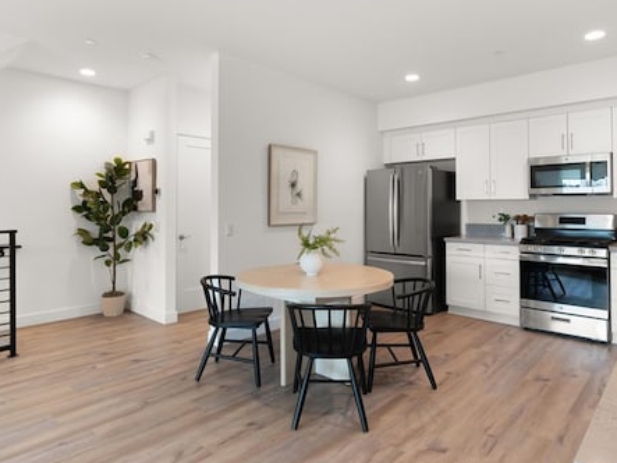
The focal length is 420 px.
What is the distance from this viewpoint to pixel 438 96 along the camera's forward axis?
16.7 feet

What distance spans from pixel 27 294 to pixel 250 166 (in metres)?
2.78

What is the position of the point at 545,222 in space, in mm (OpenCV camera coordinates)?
(2576, -106, 4594)

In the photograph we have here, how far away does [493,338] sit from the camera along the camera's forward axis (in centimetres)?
412

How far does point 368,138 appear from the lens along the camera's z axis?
218 inches

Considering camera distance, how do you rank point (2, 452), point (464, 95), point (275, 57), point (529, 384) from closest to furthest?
1. point (2, 452)
2. point (529, 384)
3. point (275, 57)
4. point (464, 95)

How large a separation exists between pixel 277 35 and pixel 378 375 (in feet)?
9.29

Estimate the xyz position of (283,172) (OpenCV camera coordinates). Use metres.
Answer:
(-0.26, -0.63, 4.38)

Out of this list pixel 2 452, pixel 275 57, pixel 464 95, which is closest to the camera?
pixel 2 452

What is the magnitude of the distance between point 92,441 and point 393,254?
12.0ft

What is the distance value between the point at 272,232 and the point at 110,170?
209 centimetres

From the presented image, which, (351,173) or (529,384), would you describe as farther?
(351,173)

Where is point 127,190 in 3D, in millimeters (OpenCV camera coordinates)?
(-2214, -511, 5127)

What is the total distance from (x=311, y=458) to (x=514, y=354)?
2.29m

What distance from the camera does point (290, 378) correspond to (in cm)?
308

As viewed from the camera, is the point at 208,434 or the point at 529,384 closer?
the point at 208,434

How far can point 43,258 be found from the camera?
461 centimetres

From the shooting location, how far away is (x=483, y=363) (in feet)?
11.4

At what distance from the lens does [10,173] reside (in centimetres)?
436

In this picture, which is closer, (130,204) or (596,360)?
(596,360)

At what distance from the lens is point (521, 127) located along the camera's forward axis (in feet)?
15.0

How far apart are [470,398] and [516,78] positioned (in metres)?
3.40

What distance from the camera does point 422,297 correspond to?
118 inches
